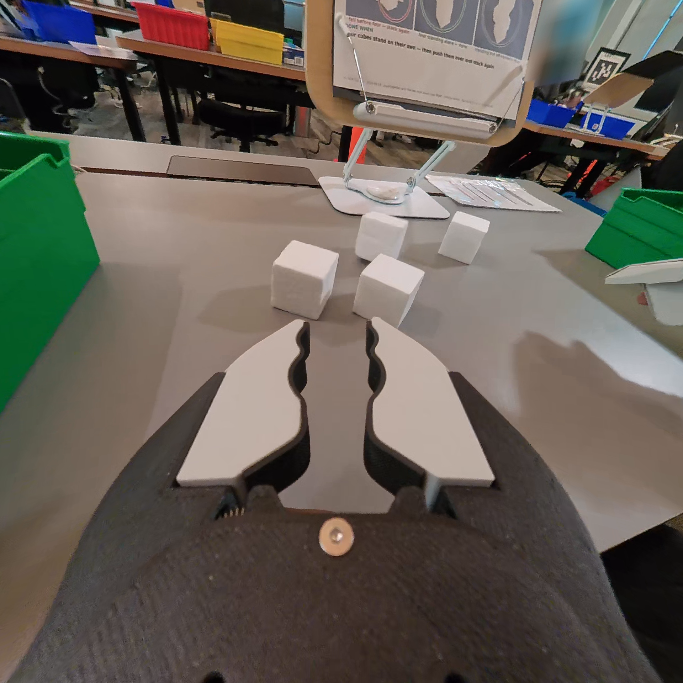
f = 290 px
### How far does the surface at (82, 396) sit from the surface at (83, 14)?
about 1929 millimeters

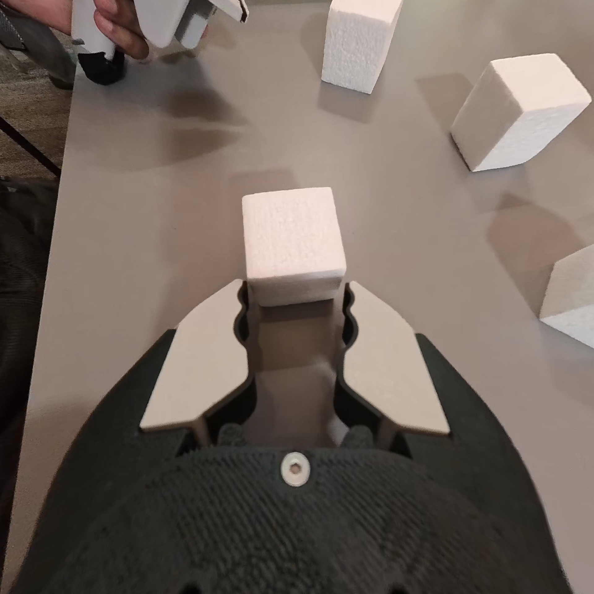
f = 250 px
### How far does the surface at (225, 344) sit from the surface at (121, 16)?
about 270 millimeters

